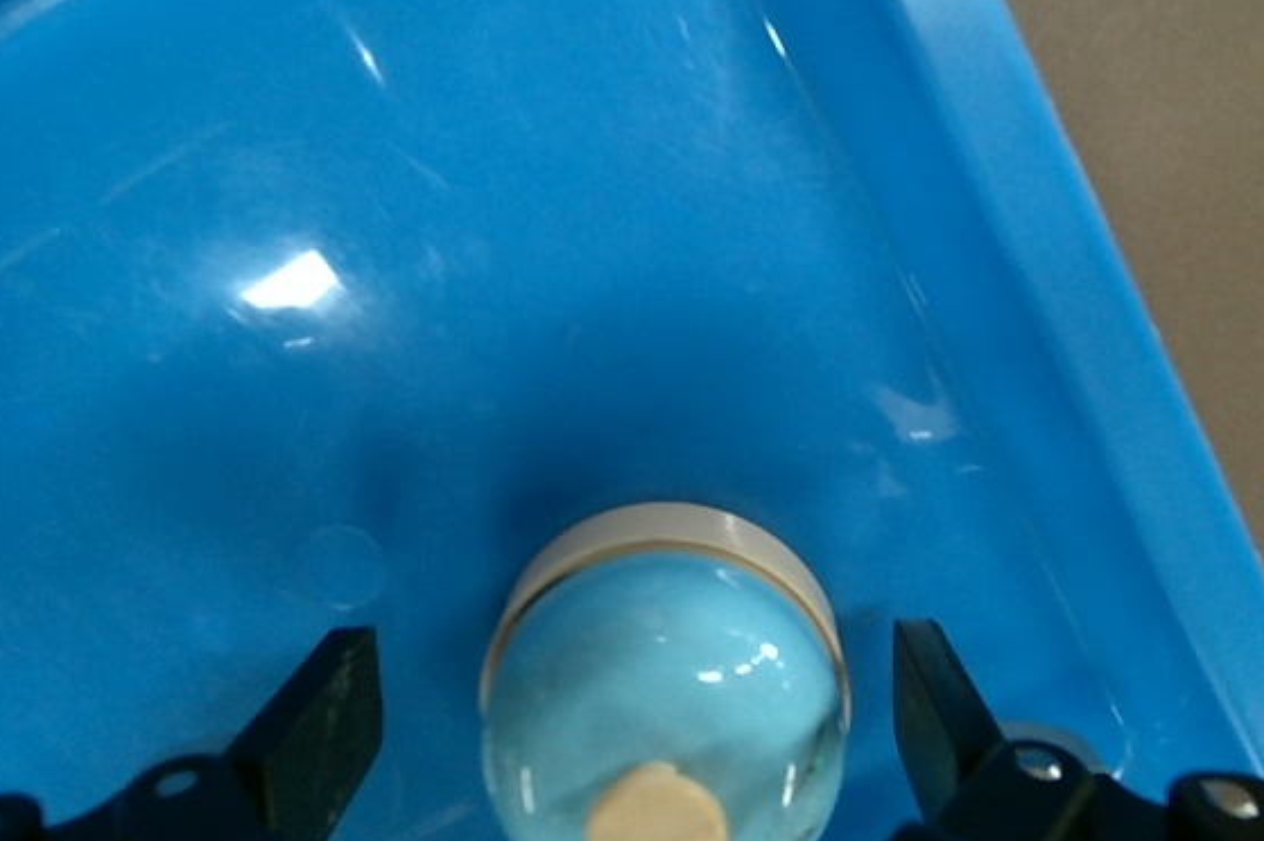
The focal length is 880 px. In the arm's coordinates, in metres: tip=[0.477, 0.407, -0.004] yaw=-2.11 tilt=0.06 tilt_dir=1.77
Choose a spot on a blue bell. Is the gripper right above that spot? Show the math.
Blue bell: at (665, 672)
Spot straight below the gripper: (637, 640)
Error right in the picture ≈ 0.008 m
Error up in the picture ≈ 0.015 m, after correcting for the viewing angle (in raw pixels, the point is below the landing spot)
Picture right, in the arm's axes = (cos(yaw), sin(yaw)) = (cos(-2.11), sin(-2.11)) = (-0.513, -0.858)
Picture up, in the arm's axes = (-sin(yaw), cos(yaw)) = (0.858, -0.513)
Move = error right · picture right + error up · picture up = 0.008 · (-0.513, -0.858) + 0.015 · (0.858, -0.513) = (0.009, -0.015) m
Target = tip + move = (0.477, 0.407) + (0.009, -0.015) = (0.486, 0.392) m
Length of the move = √(0.009² + (-0.015)²) = 0.017 m
Lined up (within 0.02 m)? 0.017 < 0.02, so yes
